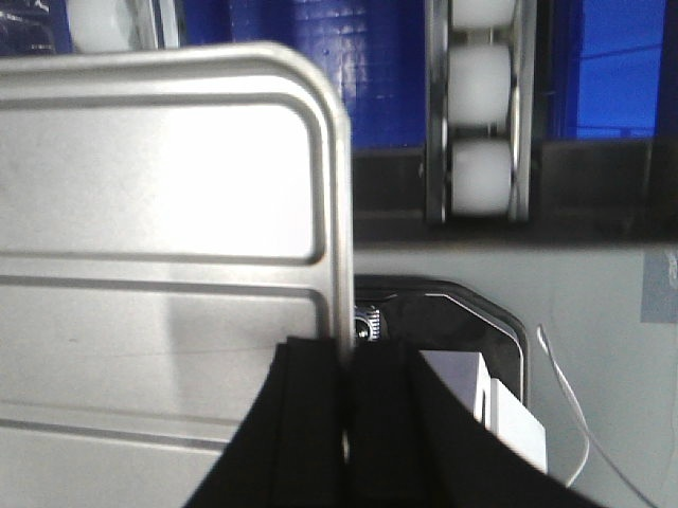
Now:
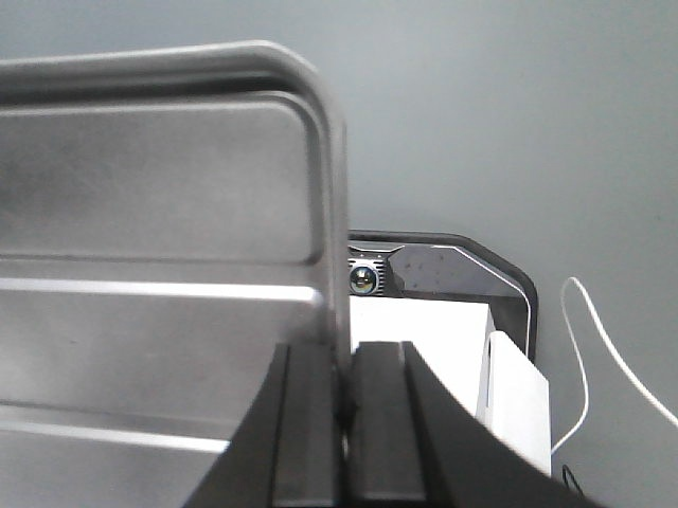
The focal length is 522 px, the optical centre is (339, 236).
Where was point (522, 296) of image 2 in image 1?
[514, 342]
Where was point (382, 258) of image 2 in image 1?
[376, 308]
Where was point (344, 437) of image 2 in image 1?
on the gripper
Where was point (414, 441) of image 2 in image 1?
on the gripper
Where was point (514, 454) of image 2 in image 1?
on the gripper
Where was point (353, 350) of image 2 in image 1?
on the gripper
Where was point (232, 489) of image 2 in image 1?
on the gripper
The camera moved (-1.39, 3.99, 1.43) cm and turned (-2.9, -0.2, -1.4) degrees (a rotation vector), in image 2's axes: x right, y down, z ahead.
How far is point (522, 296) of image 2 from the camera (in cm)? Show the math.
In image 1: (514, 342)
Lens distortion: small
Corrected for the turn = (514, 342) rotated by (2.9, 0.2, 1.4) degrees = (512, 319)
Shift in y = 319 - 296 = 23 px
Pixels from centre = 319 - 236 = 83 px
Depth = (focal length * move down - pixels from centre * move ahead) / shift = (522 * 3.99 - 83 * 1.43) / 23 = (2082.78 - 118.69) / 23 = 1964.09 / 23 = 85.4 cm
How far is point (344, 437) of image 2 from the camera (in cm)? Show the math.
In image 1: it moves with the camera, so can't triangulate
Depth by eye ~ 9.6 cm
